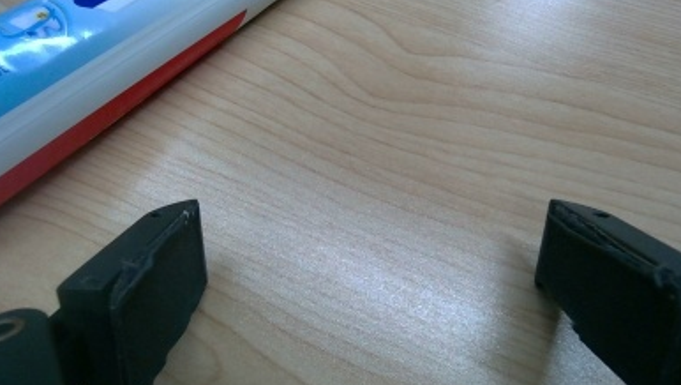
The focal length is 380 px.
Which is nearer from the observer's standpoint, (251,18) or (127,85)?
(127,85)

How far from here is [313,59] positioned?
139 mm

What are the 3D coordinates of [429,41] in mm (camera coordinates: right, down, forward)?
(33, -56, 144)

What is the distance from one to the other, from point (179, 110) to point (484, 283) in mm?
109

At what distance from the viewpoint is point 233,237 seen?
0.352 ft

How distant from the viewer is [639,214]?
0.111m

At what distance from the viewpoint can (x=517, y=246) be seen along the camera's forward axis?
106mm

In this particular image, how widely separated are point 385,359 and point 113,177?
0.095 metres

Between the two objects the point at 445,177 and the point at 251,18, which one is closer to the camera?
the point at 445,177

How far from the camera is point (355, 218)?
110 millimetres

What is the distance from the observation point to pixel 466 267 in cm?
10.3

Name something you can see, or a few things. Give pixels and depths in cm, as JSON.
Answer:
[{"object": "tube", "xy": [76, 57], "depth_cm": 10.2}]

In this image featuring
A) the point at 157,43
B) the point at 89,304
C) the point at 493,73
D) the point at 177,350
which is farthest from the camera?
the point at 493,73

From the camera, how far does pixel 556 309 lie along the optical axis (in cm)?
9.8

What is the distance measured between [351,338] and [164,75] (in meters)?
0.098

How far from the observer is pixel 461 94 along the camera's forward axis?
13.1 cm

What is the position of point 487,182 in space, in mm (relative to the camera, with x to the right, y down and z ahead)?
(44, -3, 115)

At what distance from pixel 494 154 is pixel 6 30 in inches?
5.44
